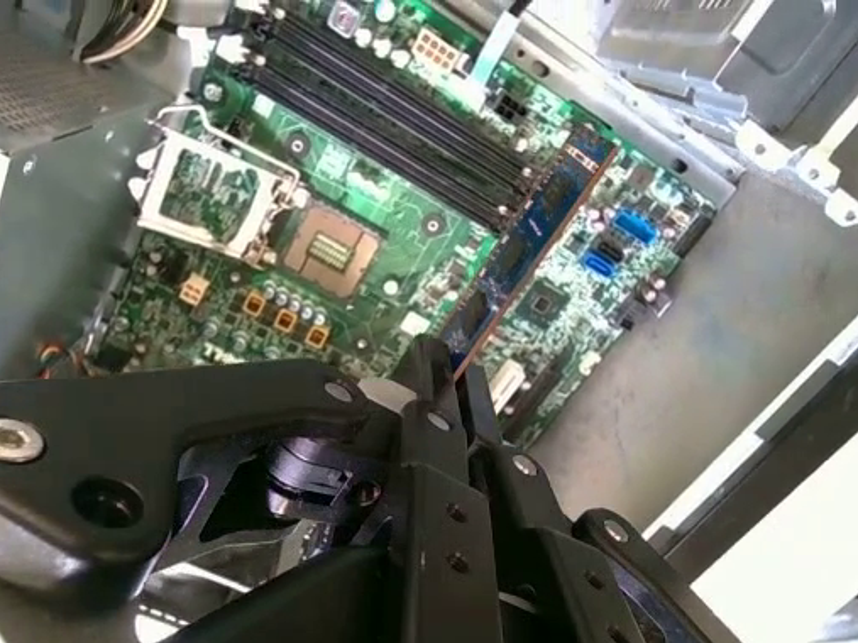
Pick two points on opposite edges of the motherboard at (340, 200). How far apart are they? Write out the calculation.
True size ≈ 26.1 cm
Endpoints: (144, 168), (678, 256)
Size in the image = √((678 - 144)² + (256 - 168)²) = 541 px
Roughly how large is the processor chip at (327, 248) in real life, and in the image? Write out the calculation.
True size ≈ 3.9 cm
Endpoints: (298, 232), (365, 270)
Size in the image = √((365 - 298)² + (270 - 232)²) = 77 px
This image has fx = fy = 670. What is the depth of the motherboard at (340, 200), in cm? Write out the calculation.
Distance from the camera = focal length · true size / size in the image = 670 · 26.1 / 541 = 32.3 cm
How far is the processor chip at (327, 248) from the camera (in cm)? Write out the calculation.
Distance from the camera = focal length · true size / size in the image = 670 · 3.9 / 77 = 33.9 cm
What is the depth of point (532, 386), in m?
0.375
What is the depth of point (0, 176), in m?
0.186
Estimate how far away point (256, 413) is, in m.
0.095
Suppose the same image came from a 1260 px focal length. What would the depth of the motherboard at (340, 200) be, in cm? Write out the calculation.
Distance from the camera = focal length · true size / size in the image = 1260 · 26.1 / 541 = 60.8 cm
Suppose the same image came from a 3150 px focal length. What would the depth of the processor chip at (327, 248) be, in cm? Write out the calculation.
Distance from the camera = focal length · true size / size in the image = 3150 · 3.9 / 77 = 159.5 cm
